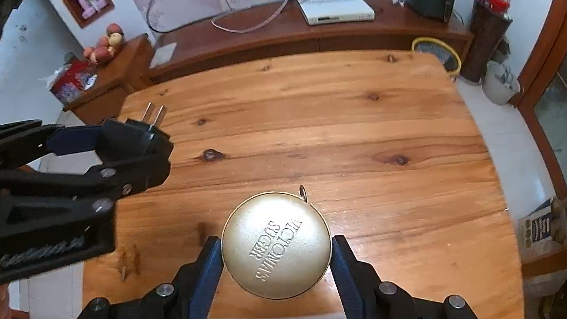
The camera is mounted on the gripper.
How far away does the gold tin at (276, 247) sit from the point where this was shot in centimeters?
From where the picture was taken, the gold tin at (276, 247) is about 10.4 cm away.
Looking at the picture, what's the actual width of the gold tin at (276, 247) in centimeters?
To fit around the gold tin at (276, 247), the fingers should spread 5.0 cm.
